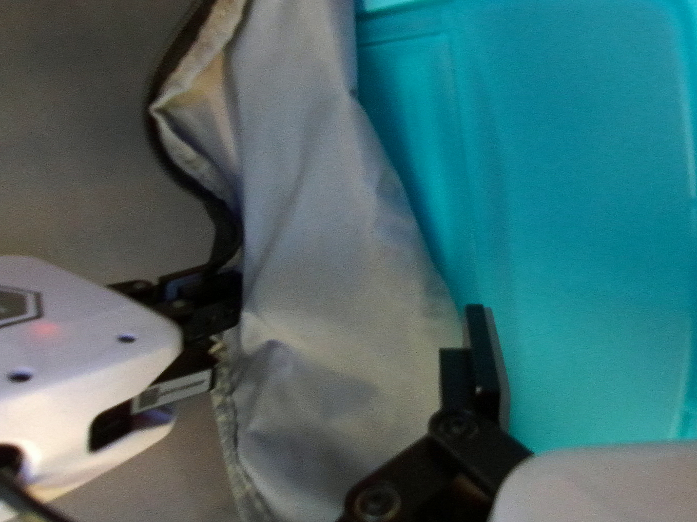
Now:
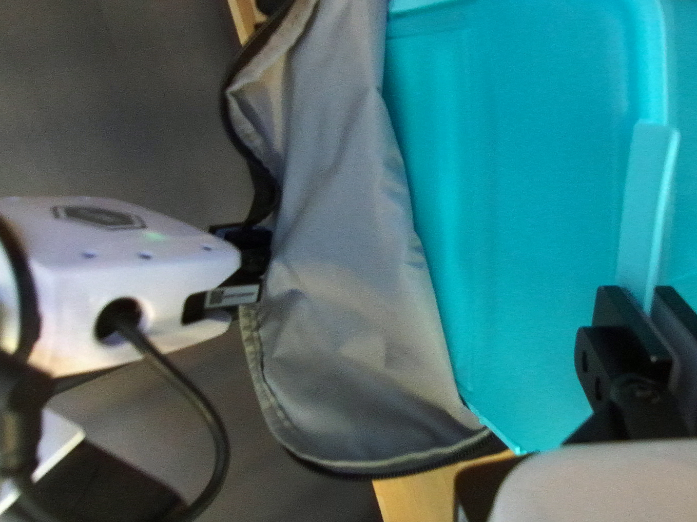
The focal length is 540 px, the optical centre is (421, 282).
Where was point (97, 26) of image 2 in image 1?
[72, 27]
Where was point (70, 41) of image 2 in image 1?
[43, 45]
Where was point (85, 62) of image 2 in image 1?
[61, 68]
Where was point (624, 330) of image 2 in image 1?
on the gripper
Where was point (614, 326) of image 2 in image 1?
on the gripper
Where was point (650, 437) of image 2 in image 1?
on the gripper
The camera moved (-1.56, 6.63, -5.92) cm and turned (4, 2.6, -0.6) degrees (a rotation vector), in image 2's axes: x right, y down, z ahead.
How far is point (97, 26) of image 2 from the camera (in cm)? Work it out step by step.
Match in image 1: (72, 27)
Lens distortion: small
Without the rotation = (72, 27) rotated by (-4, -2.6, 0.6) degrees = (50, 61)
Parallax in x = 50 - 97 = -47 px
Pixels from centre = 50 - 421 = -371 px
Depth = (focal length * move right - pixels from centre * move ahead) / parallax = (540 * (-1.56) - (-371) * (-5.92)) / (-47) = (-842.4 - 2196.32) / (-47) = -3038.72 / (-47) = 64.7 cm
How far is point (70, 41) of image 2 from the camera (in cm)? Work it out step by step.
Match in image 1: (43, 45)
Lens distortion: small
Without the rotation = (43, 45) rotated by (-4, -2.6, 0.6) degrees = (19, 78)
Parallax in x = 19 - 70 = -51 px
Pixels from centre = 19 - 421 = -402 px
Depth = (focal length * move right - pixels from centre * move ahead) / parallax = (540 * (-1.56) - (-402) * (-5.92)) / (-51) = (-842.4 - 2379.84) / (-51) = -3222.24 / (-51) = 63.2 cm
